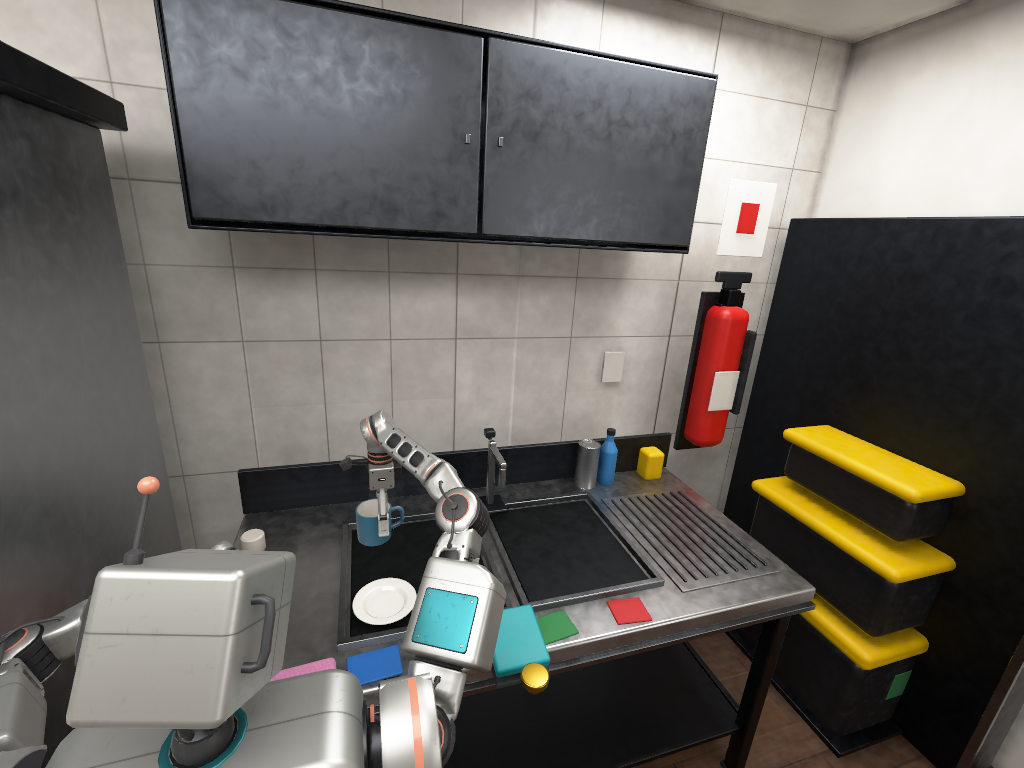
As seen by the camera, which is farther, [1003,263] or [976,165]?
[976,165]

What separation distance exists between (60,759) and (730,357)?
2.372 metres

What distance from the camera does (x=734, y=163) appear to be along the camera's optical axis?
2.368 meters

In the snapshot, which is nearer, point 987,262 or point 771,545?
point 987,262

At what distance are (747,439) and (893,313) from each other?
1.042 metres

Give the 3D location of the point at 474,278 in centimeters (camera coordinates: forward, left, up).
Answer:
(215.3, 17.4, 48.8)

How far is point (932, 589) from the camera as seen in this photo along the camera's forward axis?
1861 mm

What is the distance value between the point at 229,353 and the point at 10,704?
56.22 inches

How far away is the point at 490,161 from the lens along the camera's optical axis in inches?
63.21

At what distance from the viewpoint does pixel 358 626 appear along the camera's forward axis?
1278 mm

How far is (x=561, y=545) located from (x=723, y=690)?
1.014 metres

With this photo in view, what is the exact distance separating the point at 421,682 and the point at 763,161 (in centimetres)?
275.0

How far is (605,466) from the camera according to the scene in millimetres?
2056

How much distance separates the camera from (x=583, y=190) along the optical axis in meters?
1.735

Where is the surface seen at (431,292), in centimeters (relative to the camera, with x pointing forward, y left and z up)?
(211.5, 36.6, 41.6)

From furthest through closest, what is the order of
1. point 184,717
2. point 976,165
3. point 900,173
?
1. point 900,173
2. point 976,165
3. point 184,717

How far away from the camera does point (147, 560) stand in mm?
587

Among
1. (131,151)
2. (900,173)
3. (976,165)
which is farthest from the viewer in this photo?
(900,173)

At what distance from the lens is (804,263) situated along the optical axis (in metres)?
2.384

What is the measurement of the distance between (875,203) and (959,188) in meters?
0.342

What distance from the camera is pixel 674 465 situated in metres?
2.893

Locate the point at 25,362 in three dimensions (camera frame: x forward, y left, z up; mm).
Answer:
(1013, 1059, 47)
